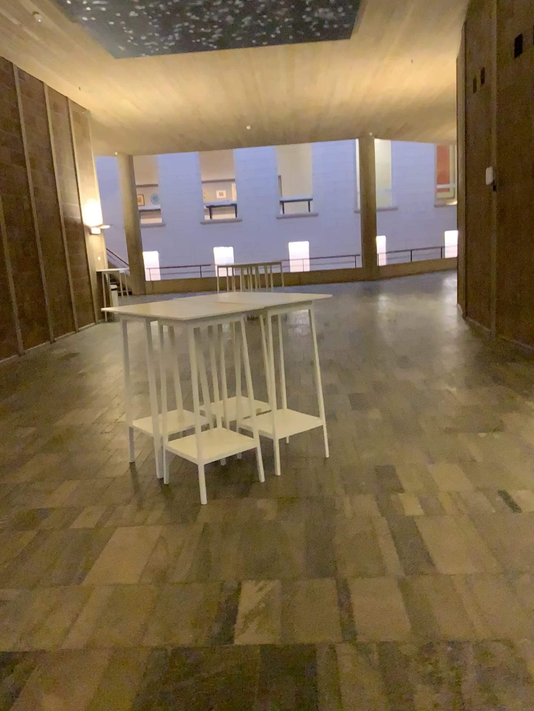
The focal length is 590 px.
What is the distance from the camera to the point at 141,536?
3.23 meters

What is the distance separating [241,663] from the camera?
222cm

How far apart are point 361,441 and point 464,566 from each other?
176 centimetres

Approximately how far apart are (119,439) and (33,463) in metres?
0.71

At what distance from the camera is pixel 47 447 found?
480 centimetres

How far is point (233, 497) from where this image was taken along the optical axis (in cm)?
367

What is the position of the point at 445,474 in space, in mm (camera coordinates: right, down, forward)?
(1135, 807, 3742)

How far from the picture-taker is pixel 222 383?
4.22 metres

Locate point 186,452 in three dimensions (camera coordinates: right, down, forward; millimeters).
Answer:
(-474, 627, 3521)

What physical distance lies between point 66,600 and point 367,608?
135cm

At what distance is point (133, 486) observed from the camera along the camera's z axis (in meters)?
3.94

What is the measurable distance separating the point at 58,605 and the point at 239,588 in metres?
0.81

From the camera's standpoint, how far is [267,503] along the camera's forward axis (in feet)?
11.6

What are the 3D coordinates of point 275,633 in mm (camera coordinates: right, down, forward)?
(38, 1147, 2369)

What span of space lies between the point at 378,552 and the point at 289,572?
18.1 inches

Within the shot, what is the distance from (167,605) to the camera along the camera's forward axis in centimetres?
259

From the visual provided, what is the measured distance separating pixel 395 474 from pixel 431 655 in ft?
5.54

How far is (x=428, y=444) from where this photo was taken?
426 centimetres
